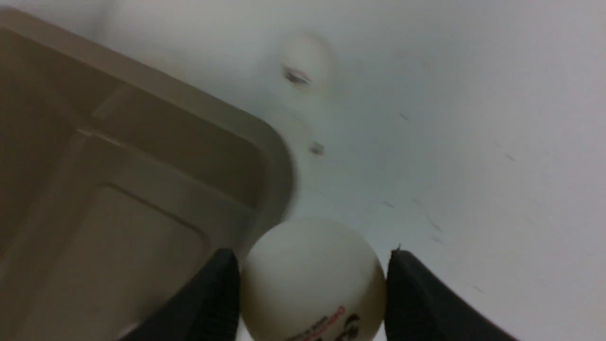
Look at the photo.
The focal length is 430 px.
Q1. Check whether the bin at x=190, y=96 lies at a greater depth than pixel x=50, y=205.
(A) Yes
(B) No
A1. B

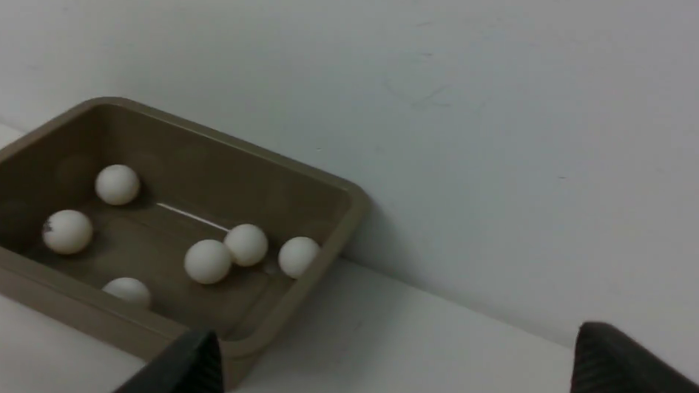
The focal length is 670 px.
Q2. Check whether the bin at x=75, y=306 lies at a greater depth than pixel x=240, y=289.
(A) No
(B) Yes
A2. A

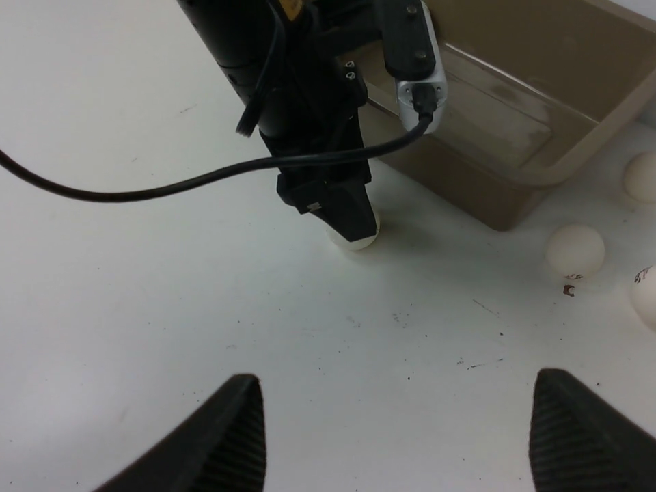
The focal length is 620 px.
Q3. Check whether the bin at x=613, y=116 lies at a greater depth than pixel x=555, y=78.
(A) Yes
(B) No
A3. B

